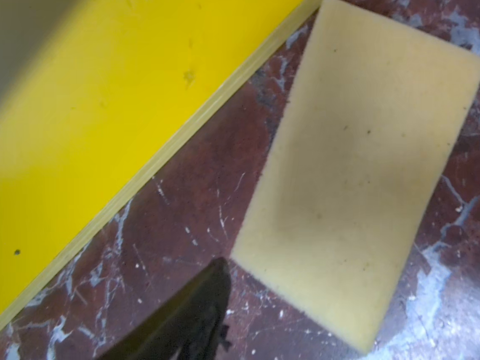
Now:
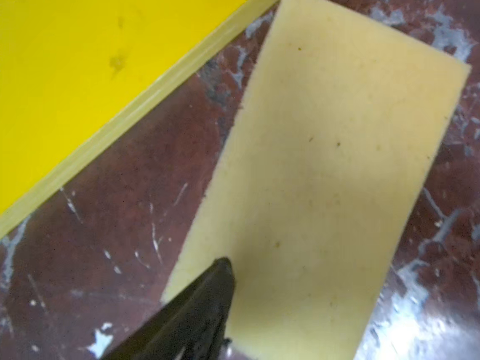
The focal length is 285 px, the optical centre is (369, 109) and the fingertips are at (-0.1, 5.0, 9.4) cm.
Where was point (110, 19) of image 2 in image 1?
[182, 41]
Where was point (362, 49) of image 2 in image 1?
[388, 48]
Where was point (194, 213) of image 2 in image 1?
[250, 197]
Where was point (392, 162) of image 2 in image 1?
[416, 147]
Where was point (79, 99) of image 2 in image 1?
[163, 106]
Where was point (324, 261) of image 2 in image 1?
[357, 232]
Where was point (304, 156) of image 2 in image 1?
[340, 142]
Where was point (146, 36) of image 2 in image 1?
[209, 53]
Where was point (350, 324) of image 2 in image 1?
[380, 288]
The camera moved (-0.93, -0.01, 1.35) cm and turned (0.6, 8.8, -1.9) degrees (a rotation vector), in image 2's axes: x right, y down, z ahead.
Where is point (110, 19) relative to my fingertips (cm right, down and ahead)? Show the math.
In image 1: (182, 41)
Lens distortion: small
With the camera's turn undone = (182, 41) rotated by (-0.6, -8.8, 1.9) degrees = (115, 28)
Parallax in y = 28 - 19 = 9 px, too small to triangulate
Estimated depth ≈ 11.8 cm
Right of the camera ≈ -10.7 cm
Down from the camera ≈ -3.5 cm
From the fingertips = (right, down, depth) - fingertips = (-10.7, -3.5, 11.8) - (-0.1, 5.0, 9.4) = (-10.6, -8.5, 2.4) cm
If I closed now, would that point be between the fingertips? no
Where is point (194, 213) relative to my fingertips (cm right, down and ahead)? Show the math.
In image 1: (250, 197)
Lens distortion: small
With the camera's turn undone = (250, 197) rotated by (-0.6, -8.8, 1.9) degrees = (191, 203)
Parallax in y = 203 - 213 = -10 px
Pixels from centre = 203 - 109 = 94 px
Depth = (focal length × move down - pixels from centre × move ahead) / parallax = (285 × (-0.01) - 94 × 1.35) / (-10) = (-2.85 - 126.9) / (-10) = -129.75 / (-10) = 13.0 cm
Right of the camera ≈ -8.0 cm
Down from the camera ≈ 4.5 cm
From the fingertips = (right, down, depth) - fingertips = (-8.0, 4.5, 13.0) - (-0.1, 5.0, 9.4) = (-7.9, -0.5, 3.6) cm
If I closed now, would that point be between the fingertips? no
